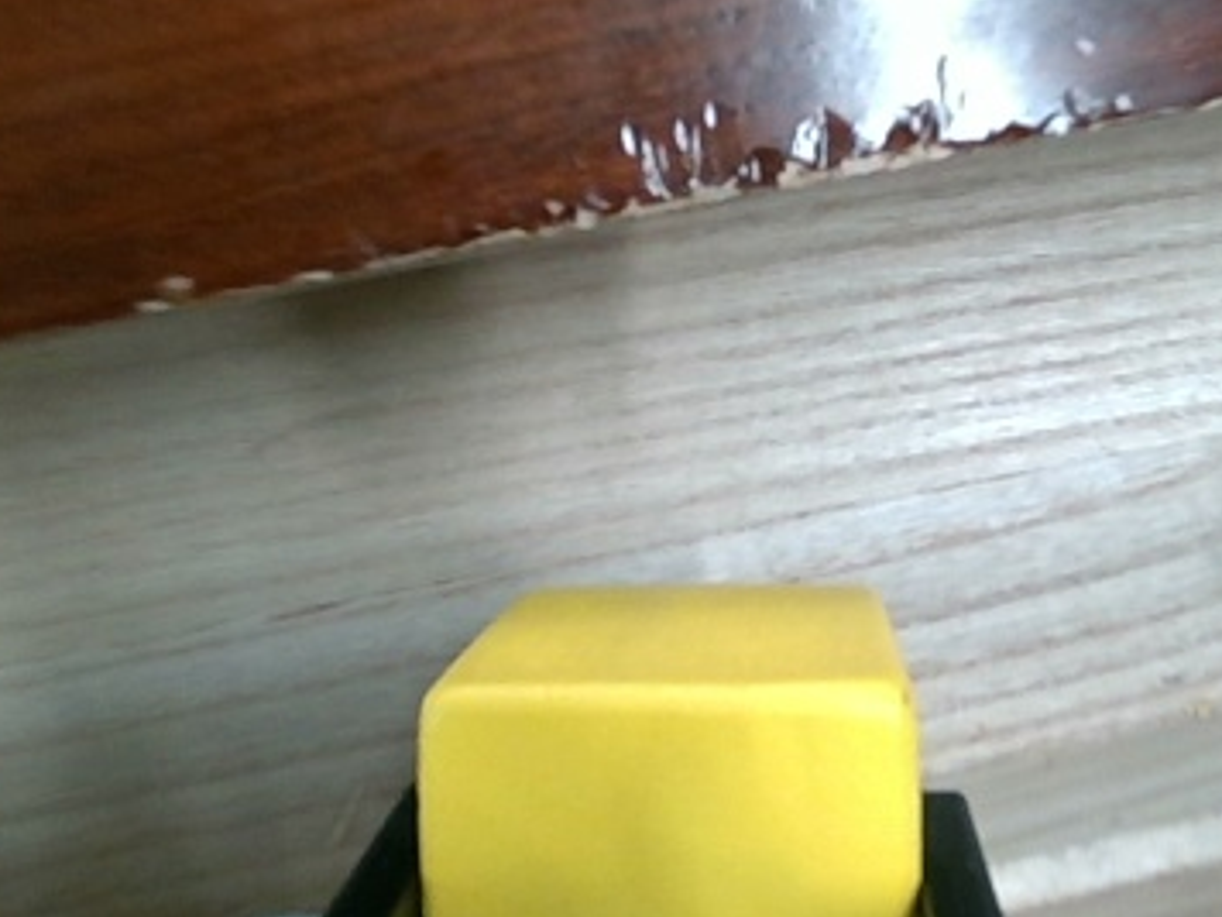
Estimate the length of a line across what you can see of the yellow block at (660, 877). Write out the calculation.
True span: about 5.0 cm
Edges: (423, 877), (921, 877)
Span in pixels = 921 - 423 = 498 px
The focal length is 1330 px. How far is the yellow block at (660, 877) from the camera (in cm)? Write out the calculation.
Distance = focal length * true span / span in pixels = 1330 * 5.0 / 498 = 13.4 cm
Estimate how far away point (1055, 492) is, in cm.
25.8
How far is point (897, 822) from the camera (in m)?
0.133
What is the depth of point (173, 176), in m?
0.151
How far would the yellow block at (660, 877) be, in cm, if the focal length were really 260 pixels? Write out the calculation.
Distance = focal length * true span / span in pixels = 260 * 5.0 / 498 = 2.6 cm
